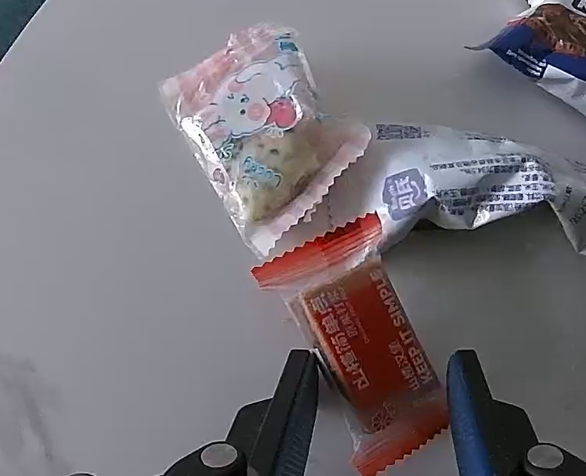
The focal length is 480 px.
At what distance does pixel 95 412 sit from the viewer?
4.75 inches

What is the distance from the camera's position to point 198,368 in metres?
0.127

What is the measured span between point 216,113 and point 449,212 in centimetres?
7.5

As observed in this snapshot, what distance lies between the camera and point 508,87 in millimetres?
167

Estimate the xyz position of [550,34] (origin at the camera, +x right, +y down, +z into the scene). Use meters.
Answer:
(0.091, -0.076, 0.146)

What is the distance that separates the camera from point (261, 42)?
0.156 m

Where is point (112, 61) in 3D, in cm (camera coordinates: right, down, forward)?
(-7.0, -6.5, 16.4)

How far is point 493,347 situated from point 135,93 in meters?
0.145

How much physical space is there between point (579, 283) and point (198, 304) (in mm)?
121

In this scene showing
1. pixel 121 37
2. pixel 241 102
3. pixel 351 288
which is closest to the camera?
pixel 351 288

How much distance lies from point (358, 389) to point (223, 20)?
14.2 centimetres

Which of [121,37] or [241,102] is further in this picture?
[121,37]

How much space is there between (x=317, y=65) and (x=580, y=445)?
0.516 feet

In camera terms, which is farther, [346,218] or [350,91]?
[350,91]

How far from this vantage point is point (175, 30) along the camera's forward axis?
17.0 cm

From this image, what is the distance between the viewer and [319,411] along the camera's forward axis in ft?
0.406

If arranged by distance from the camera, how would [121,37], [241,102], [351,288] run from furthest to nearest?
[121,37]
[241,102]
[351,288]

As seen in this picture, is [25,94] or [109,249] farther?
[25,94]

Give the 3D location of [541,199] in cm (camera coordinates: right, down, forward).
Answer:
(6.9, -1.1, 12.2)

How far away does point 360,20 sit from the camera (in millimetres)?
175

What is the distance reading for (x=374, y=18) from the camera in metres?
0.176

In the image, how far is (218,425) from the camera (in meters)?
0.121

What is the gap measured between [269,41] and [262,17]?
2.6cm
